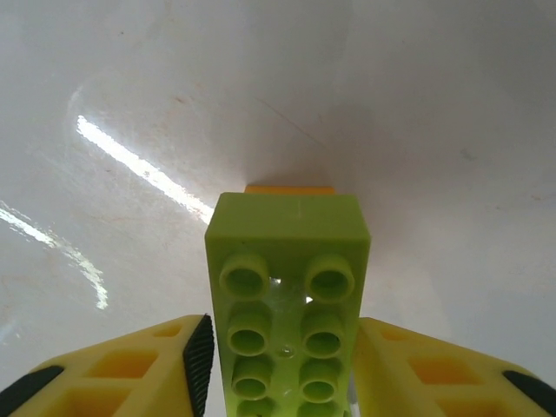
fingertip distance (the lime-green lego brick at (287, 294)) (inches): 1.0
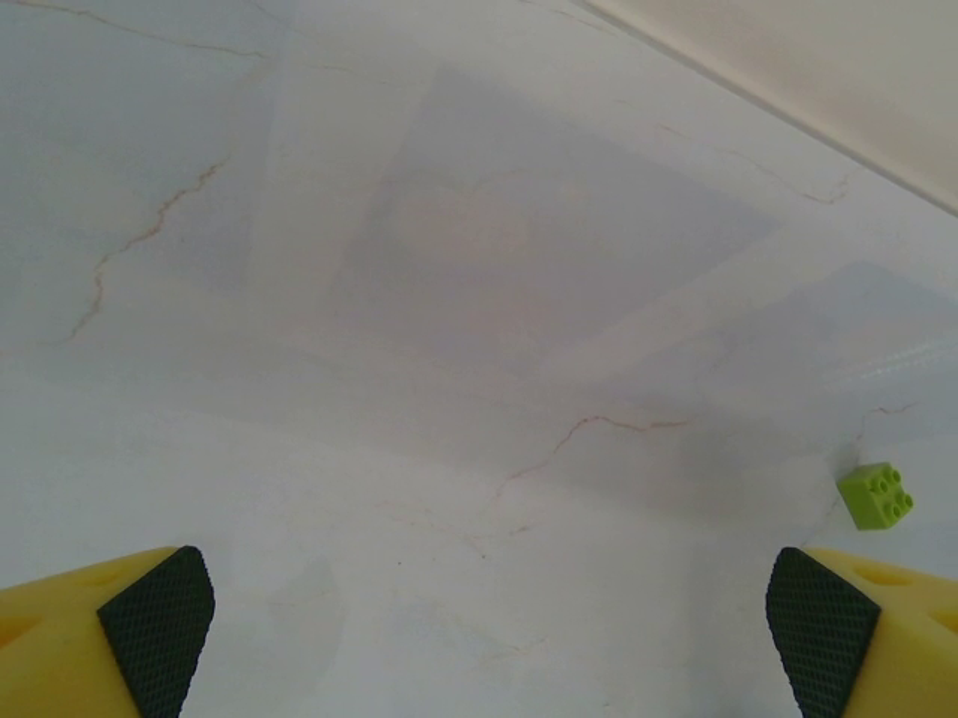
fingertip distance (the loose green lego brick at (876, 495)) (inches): 14.2
